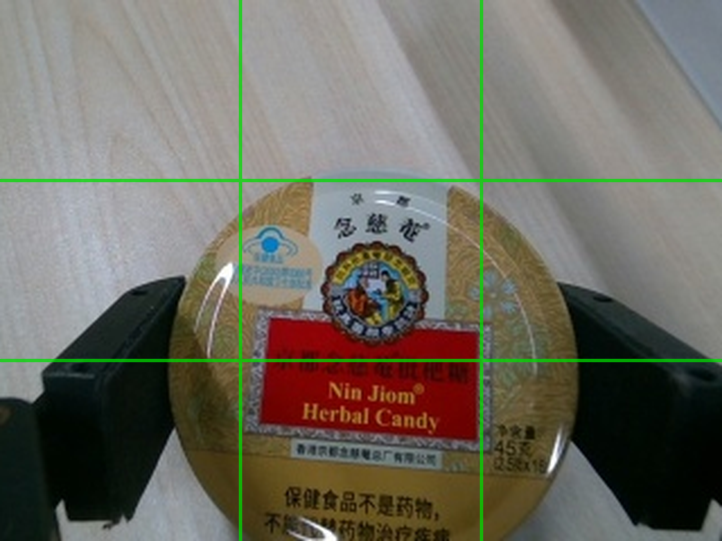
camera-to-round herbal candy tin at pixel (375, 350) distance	7.7 centimeters
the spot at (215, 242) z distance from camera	8.1 centimeters
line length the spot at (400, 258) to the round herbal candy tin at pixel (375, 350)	1.5 centimeters
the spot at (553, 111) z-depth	13.1 centimeters
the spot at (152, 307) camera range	7.9 centimeters
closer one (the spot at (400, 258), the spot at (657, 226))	the spot at (400, 258)
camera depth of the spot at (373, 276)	7.9 centimeters
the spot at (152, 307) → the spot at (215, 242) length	1.5 centimeters
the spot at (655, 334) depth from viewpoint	7.8 centimeters
